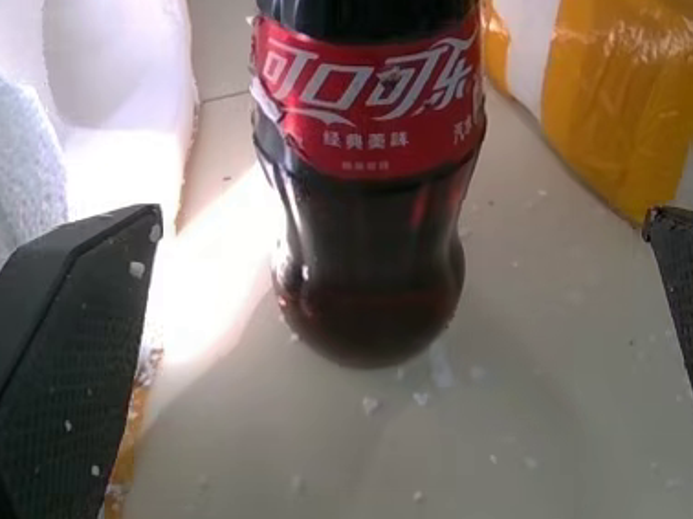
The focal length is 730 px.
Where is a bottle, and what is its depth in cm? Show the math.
Pixel: (369, 110)
Edge pixels: (251, 49), (480, 46)
Apparent size = √((480 − 251)² + (49 − 46)²) = 229 px
Physical size ≈ 5.2 cm
Distance from the camera = focal length × physical size ÷ apparent size = 730 × 5.2 ÷ 229 = 16.6 cm
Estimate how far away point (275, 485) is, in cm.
19.2
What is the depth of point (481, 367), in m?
0.22
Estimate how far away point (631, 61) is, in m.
0.21
